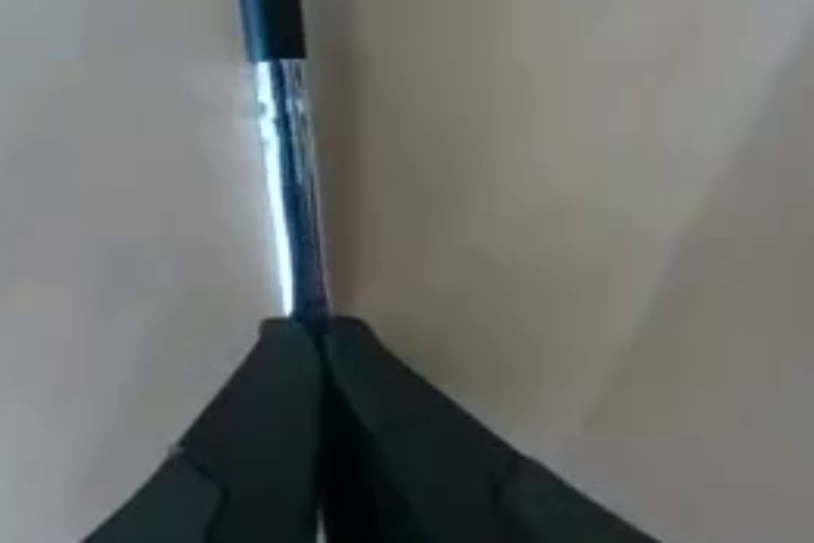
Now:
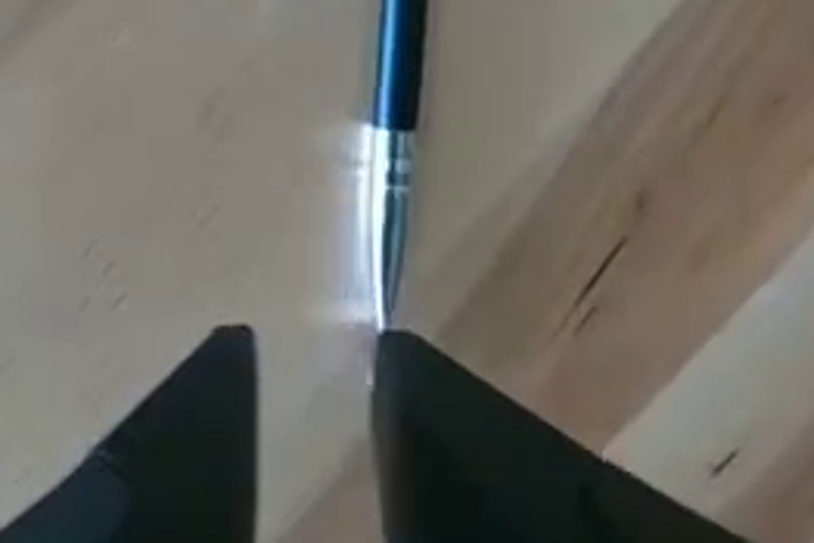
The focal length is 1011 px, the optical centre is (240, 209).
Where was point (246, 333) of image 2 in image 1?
on the gripper
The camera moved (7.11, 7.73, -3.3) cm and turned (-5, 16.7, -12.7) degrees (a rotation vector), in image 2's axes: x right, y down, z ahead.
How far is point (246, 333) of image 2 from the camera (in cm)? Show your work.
Same point in image 1: it moves with the camera, so can't triangulate
Depth ≈ 10.2 cm
